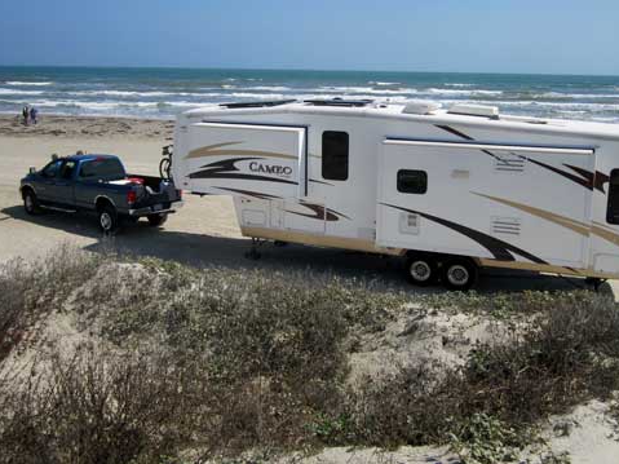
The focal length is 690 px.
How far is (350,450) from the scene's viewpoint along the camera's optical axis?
589cm

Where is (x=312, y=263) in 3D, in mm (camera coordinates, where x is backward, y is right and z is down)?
(-13735, 52, 616)

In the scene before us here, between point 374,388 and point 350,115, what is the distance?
6.00 metres

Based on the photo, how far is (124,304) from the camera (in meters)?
9.32

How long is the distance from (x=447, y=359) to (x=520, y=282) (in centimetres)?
544

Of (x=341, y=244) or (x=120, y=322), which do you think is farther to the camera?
(x=341, y=244)

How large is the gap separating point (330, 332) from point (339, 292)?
986 mm

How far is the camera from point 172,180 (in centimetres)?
1511

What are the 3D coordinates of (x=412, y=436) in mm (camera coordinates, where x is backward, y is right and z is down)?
(-5996, 899, 1774)

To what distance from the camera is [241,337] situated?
8.09m

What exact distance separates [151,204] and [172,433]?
1002cm

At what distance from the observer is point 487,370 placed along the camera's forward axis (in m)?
6.88

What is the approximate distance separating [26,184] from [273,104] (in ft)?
23.6

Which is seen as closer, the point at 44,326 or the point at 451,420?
the point at 451,420

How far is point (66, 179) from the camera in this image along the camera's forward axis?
1621cm

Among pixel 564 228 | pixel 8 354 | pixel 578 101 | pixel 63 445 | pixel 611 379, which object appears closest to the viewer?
pixel 63 445

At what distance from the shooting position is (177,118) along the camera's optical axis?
1365cm

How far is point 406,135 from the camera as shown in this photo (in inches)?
461

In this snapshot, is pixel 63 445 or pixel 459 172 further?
pixel 459 172

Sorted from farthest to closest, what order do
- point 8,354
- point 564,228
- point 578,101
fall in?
1. point 578,101
2. point 564,228
3. point 8,354

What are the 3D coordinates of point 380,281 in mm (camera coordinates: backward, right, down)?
(-12514, 1289, 890)

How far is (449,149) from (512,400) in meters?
5.71

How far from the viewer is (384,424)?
615cm
